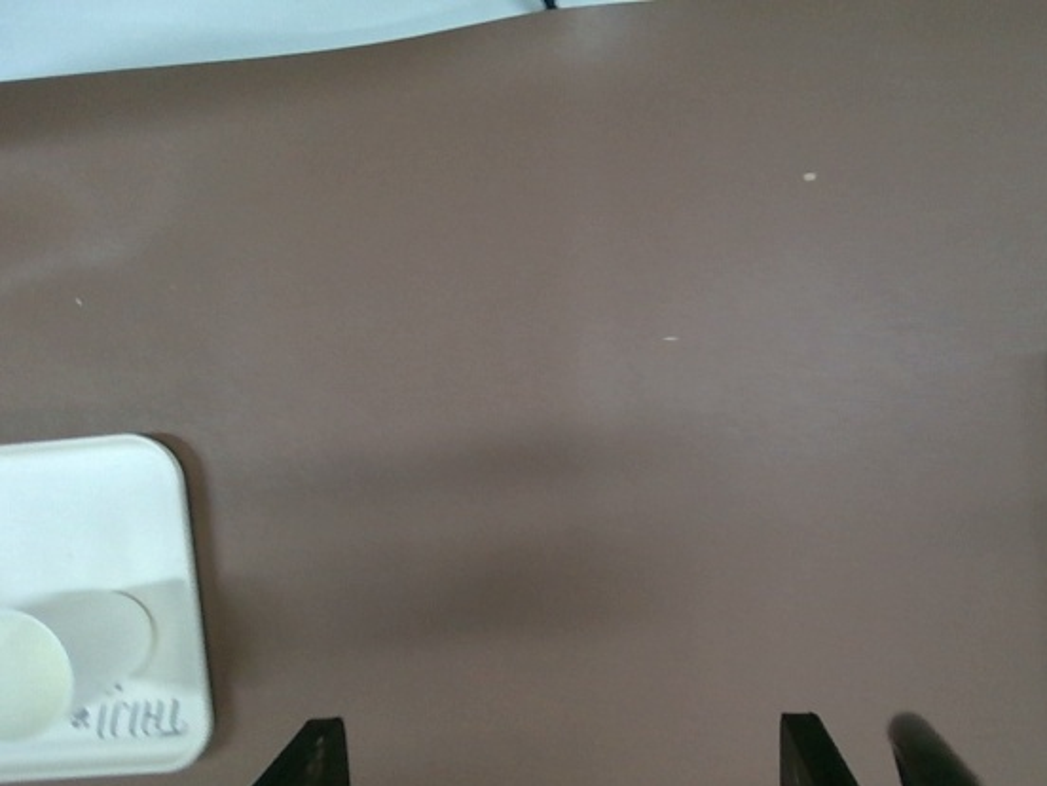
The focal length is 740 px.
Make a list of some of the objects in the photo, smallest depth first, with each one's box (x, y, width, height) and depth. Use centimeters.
- white round object: [0, 609, 74, 131], 39.3 cm
- white plastic tray: [0, 435, 212, 347], 47.5 cm

